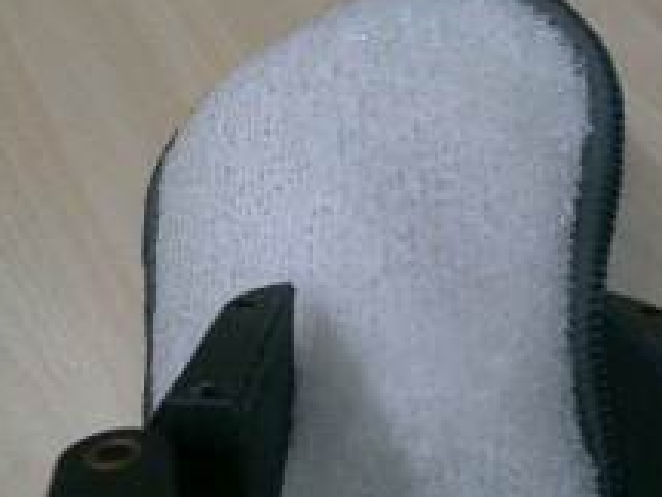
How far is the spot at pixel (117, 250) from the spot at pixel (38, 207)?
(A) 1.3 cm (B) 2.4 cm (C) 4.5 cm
(B) 2.4 cm
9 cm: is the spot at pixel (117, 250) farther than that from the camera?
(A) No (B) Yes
(B) Yes
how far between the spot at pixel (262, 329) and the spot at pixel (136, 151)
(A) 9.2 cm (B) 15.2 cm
(A) 9.2 cm
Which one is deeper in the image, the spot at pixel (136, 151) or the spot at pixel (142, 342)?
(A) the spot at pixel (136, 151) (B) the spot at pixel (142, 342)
(A) the spot at pixel (136, 151)
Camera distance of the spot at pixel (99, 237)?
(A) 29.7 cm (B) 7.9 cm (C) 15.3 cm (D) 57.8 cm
(C) 15.3 cm
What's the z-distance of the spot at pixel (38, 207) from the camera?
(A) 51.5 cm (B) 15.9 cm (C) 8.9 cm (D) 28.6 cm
(B) 15.9 cm
